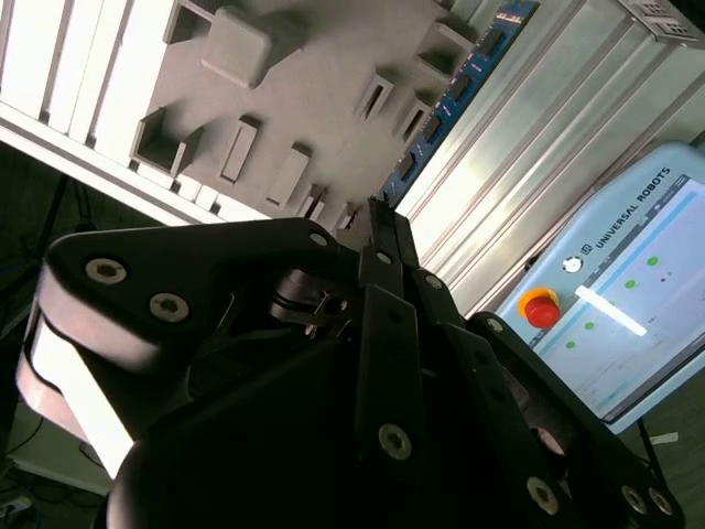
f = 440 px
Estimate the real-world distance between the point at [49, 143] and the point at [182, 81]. 14.5 cm
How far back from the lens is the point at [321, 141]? 36.3 cm
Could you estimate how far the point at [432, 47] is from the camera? 31.6 cm
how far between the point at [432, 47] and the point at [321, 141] 11.1 cm
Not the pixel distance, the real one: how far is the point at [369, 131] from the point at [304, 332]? 27.8 cm
